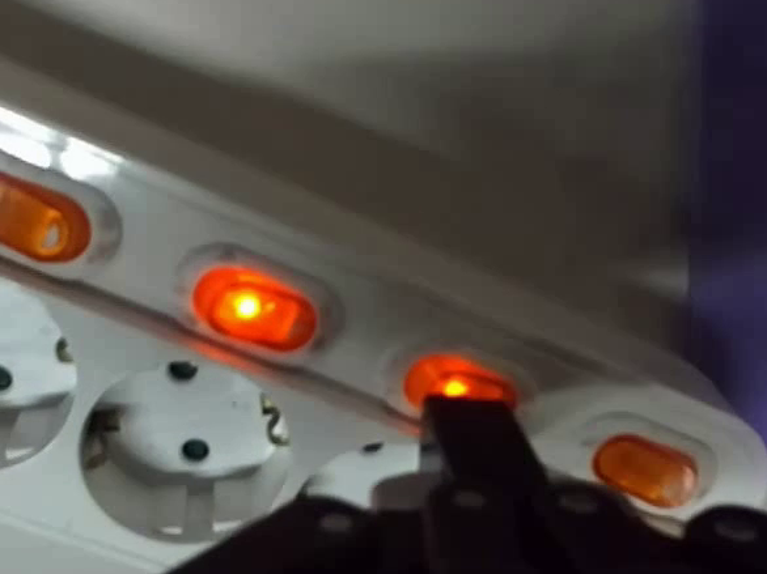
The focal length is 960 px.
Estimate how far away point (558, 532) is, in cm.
12.1
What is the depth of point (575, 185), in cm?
20.0
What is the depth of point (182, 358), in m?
0.178
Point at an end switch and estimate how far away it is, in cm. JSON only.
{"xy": [644, 470], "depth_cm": 18.6}
